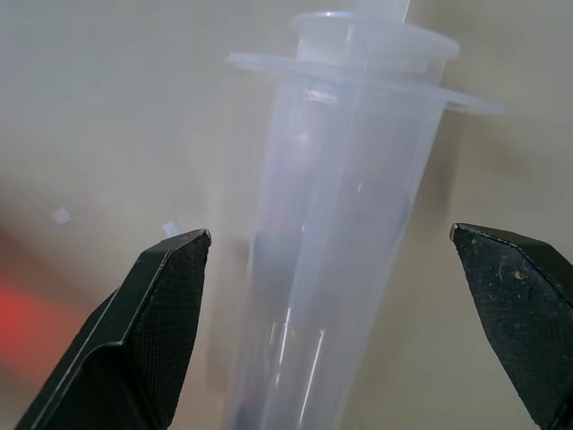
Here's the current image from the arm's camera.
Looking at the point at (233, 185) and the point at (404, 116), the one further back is the point at (233, 185).
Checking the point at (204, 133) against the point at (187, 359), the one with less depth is the point at (187, 359).
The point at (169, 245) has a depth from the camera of 82 millimeters.
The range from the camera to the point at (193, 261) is 87 millimeters.
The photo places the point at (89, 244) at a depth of 115 millimeters.
